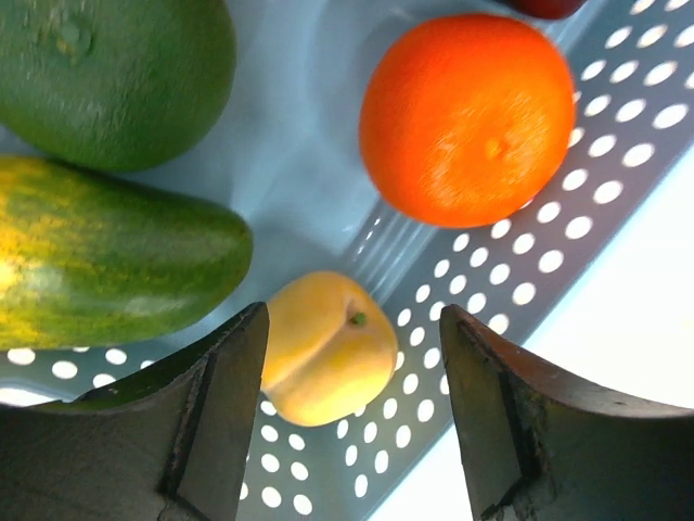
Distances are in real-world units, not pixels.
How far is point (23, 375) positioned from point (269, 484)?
103 mm

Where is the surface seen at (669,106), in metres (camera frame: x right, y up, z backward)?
(0.108, 0.053, -0.143)

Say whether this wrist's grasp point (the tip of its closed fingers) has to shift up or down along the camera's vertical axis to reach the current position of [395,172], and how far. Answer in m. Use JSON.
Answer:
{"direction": "up", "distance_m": 0.051}

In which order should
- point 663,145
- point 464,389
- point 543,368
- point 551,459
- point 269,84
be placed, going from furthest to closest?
point 269,84 > point 663,145 > point 464,389 > point 543,368 > point 551,459

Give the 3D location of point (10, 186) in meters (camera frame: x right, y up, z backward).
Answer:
(-0.095, 0.021, -0.116)

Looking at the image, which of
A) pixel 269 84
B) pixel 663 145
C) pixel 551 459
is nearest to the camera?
pixel 551 459

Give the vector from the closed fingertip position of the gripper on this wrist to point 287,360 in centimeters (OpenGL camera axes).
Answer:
(-2.7, -2.0, -1.9)

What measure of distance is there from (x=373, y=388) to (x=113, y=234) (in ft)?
0.37

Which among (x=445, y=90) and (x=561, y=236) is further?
(x=561, y=236)

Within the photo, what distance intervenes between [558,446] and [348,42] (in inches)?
6.25

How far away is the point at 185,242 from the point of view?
0.14 metres

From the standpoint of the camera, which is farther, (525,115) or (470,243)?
(470,243)

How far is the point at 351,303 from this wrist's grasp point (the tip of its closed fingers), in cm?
3.1

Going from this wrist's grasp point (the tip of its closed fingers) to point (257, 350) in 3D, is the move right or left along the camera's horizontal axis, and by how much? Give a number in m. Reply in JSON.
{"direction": "left", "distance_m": 0.031}

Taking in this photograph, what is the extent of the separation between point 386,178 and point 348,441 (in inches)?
4.84

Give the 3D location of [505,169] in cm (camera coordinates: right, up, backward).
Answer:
(5.1, 3.1, -14.2)

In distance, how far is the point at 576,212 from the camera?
15.6 cm

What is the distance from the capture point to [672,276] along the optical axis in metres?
0.27

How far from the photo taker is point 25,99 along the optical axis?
0.366 feet

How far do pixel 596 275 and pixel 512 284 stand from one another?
0.099ft

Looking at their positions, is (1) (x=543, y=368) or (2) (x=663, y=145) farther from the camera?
(2) (x=663, y=145)

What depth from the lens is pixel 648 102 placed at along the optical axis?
0.15 metres

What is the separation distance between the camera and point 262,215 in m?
0.19

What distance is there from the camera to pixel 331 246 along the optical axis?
0.20 meters

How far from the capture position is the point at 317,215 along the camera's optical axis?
19.5 cm

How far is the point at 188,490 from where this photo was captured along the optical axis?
0.08 meters
